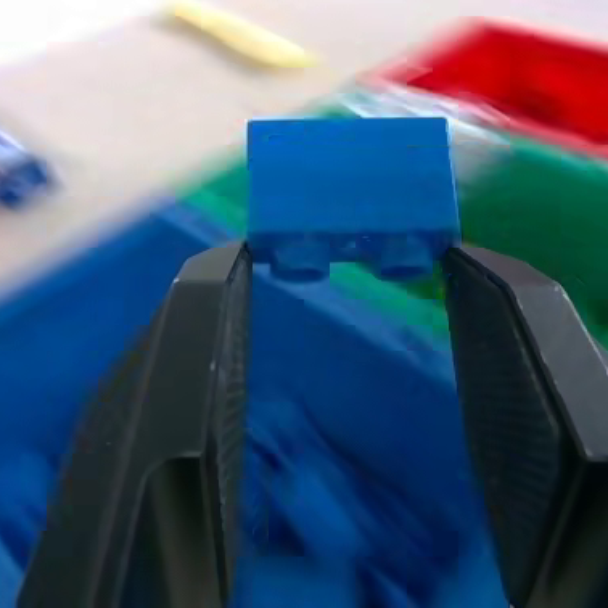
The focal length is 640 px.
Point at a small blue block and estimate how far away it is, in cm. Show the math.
Pixel: (354, 197)
Edges: (248, 199), (456, 199)
Size in the image = 456 - 248 = 208 px
Real size ~ 3.1 cm
Distance from the camera = focal length * real size / size in the image = 640 * 3.1 / 208 = 9.5 cm
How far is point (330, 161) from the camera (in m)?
0.10
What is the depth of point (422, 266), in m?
0.10
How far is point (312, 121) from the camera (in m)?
0.10
